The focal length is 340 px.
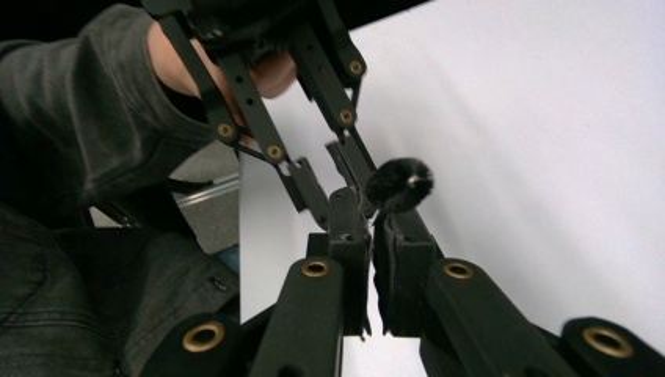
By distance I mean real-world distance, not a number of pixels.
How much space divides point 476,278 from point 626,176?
0.779ft

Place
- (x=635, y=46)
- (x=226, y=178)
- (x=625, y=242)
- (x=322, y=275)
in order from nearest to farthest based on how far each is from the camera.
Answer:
(x=322, y=275) < (x=625, y=242) < (x=635, y=46) < (x=226, y=178)

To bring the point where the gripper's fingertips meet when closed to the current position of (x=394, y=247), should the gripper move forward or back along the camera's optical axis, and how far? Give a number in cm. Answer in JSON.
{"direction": "back", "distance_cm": 3.3}

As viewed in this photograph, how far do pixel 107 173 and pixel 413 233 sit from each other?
13.81 inches

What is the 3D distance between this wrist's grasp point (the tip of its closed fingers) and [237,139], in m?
0.07

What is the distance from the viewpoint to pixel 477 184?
0.27 m

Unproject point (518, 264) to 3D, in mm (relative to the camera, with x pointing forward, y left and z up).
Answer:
(218, -120, -49)

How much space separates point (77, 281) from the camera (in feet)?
1.08

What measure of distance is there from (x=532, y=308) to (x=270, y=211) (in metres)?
0.21

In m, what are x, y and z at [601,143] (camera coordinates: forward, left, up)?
(0.253, -0.202, 0.033)

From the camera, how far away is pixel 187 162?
150.5 cm

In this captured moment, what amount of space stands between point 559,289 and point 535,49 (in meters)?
0.25

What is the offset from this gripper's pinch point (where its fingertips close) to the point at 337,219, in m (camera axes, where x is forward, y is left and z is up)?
(-0.020, 0.007, -0.002)

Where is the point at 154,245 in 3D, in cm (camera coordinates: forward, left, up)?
(40.0, 20.9, -6.8)

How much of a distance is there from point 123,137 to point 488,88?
349 mm

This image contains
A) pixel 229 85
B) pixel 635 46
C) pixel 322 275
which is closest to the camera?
pixel 322 275

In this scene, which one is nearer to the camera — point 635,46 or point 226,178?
point 635,46

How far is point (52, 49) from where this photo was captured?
1.006 ft

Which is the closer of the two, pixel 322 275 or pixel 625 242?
pixel 322 275

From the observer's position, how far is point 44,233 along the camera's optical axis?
34.8 centimetres

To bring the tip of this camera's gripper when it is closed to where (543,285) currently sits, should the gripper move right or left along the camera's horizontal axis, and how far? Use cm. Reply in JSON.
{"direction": "right", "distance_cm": 12.0}

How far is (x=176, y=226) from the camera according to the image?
1.737 feet

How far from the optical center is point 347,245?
0.268 feet

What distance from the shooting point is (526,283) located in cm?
21.0

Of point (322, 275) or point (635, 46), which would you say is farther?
point (635, 46)

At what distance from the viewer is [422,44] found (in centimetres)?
40.5

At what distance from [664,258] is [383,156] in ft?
0.65
